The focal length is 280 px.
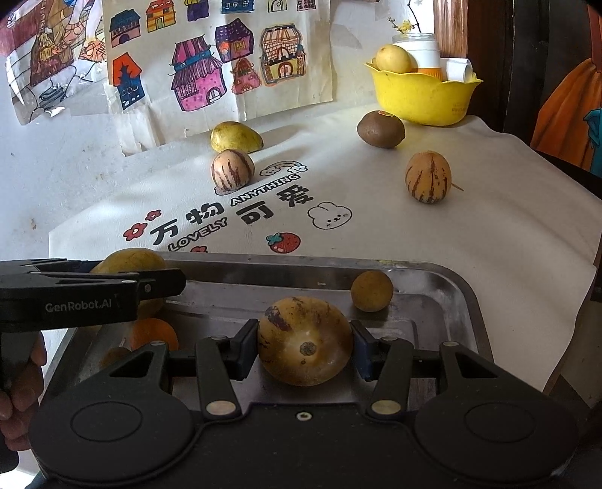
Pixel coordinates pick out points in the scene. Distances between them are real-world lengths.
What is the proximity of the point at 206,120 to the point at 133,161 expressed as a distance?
0.13 meters

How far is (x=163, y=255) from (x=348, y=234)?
0.16 meters

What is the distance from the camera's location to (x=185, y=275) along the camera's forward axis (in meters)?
0.22

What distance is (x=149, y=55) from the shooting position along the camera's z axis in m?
0.26

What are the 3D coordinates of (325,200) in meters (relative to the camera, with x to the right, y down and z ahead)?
(0.022, -0.060, 0.281)

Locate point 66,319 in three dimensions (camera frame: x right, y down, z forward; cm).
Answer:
(-10.5, 2.6, 8.9)

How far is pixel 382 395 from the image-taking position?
6.1 cm

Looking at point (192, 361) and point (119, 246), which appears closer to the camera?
point (192, 361)

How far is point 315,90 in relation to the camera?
0.43 meters

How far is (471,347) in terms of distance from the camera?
0.467 feet

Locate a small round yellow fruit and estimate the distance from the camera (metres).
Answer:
(371, 290), 0.175 metres

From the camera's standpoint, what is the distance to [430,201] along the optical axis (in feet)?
0.83

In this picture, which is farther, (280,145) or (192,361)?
(280,145)

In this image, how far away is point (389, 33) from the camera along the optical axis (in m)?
0.41

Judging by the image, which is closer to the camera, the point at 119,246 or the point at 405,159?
the point at 119,246

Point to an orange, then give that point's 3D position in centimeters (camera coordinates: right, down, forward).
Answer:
[154,333], at (-9.4, 4.6, 15.6)

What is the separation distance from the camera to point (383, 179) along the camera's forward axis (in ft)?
0.98

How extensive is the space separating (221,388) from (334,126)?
449 millimetres

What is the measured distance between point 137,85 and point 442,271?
424 mm
